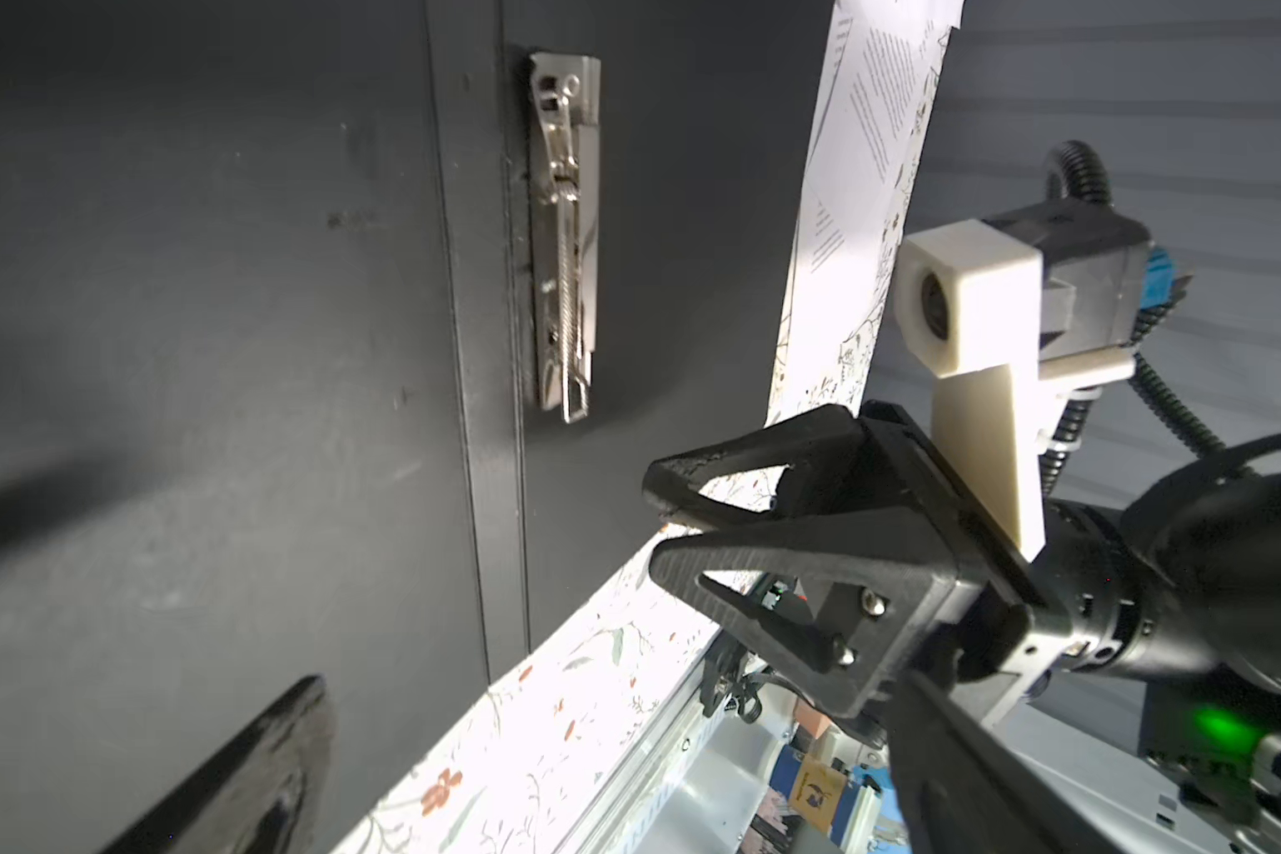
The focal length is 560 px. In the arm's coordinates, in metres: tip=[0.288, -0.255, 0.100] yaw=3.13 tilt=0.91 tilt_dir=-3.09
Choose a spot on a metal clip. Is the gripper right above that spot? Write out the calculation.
Metal clip: at (565, 78)
Where the gripper would land: (334, 515)
Gap right in the image: about 0.084 m
Gap up in the image: about 0.096 m
Image right, in the arm's axes = (cos(yaw), sin(yaw)) = (cos(3.13), sin(3.13)) = (-1.000, 0.012)
Image up, in the arm's axes = (-sin(yaw), cos(yaw)) = (-0.012, -1.000)
Move = gap right * image right + gap up * image up = 0.084 * (-1.000, 0.012) + 0.096 * (-0.012, -1.000) = (-0.085, -0.095) m
New position = tip + move = (0.288, -0.255) + (-0.085, -0.095) = (0.203, -0.350) m
Length of the move = sqrt((-0.085)^2 + (-0.095)^2) = 0.127 m
Lined up (within 0.02 m)? 0.127 >= 0.02, so no
